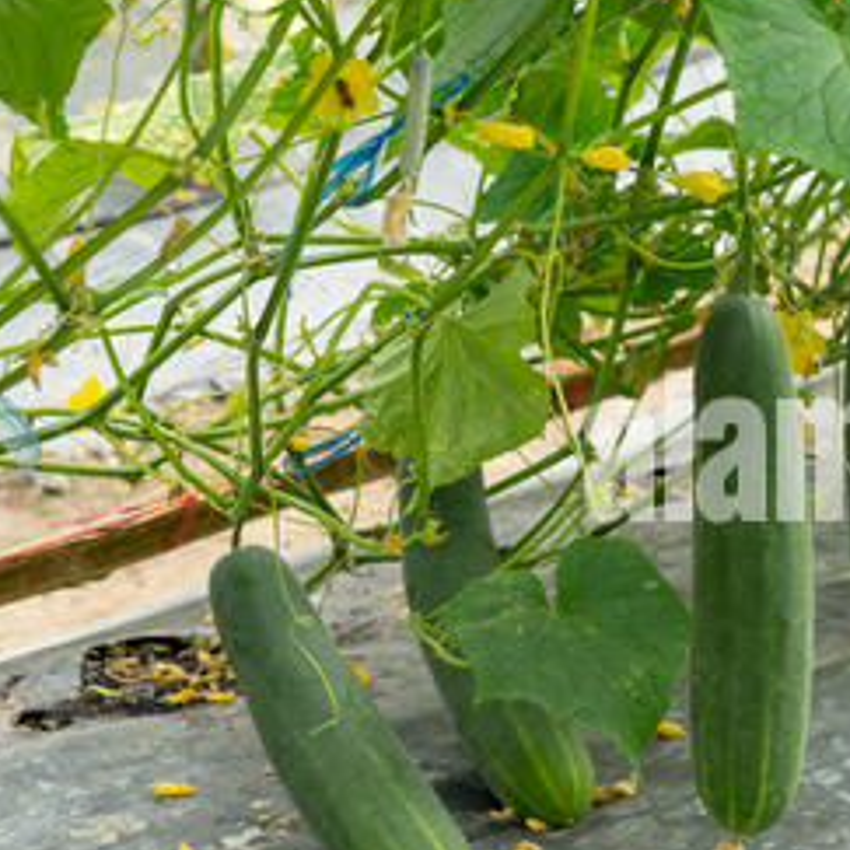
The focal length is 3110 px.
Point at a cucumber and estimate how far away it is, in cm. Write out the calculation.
Pixel: (753, 585)
Edge pixels: (753, 299), (753, 830)
Span in the image = 830 − 299 = 531 px
Real span ≈ 21.5 cm
Distance = focal length × real span / span in the image = 3110 × 21.5 / 531 = 125.9 cm
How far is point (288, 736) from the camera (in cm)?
132.8
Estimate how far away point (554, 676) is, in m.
1.306
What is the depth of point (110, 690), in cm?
162.6
